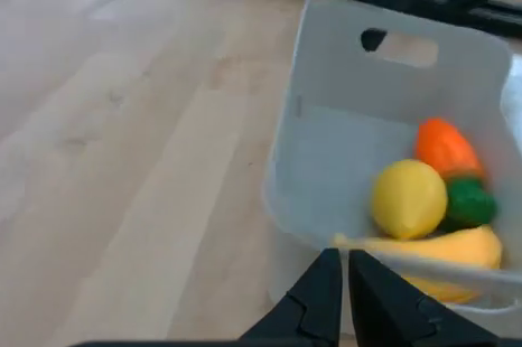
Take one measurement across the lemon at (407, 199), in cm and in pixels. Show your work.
True span ~ 4.1 cm
Opposite edges: (372, 199), (447, 199)
Span in the image = 447 - 372 = 75 px
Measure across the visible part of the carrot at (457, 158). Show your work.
True span ~ 5.2 cm
Opposite edges: (419, 130), (482, 177)
Span in the image = sqrt((482 - 419)**2 + (177 - 130)**2) = 79 px
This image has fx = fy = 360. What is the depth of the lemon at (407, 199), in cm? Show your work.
Depth = focal length * true span / span in the image = 360 * 4.1 / 75 = 19.7 cm
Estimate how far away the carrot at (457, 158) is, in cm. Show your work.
Depth = focal length * true span / span in the image = 360 * 5.2 / 79 = 23.7 cm
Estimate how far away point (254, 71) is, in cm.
32.3
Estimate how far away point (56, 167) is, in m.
0.221
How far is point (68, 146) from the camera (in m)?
0.233
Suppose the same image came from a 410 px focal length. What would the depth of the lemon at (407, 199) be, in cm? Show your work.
Depth = focal length * true span / span in the image = 410 * 4.1 / 75 = 22.4 cm
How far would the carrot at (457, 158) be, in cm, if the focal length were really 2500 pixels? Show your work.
Depth = focal length * true span / span in the image = 2500 * 5.2 / 79 = 164.6 cm
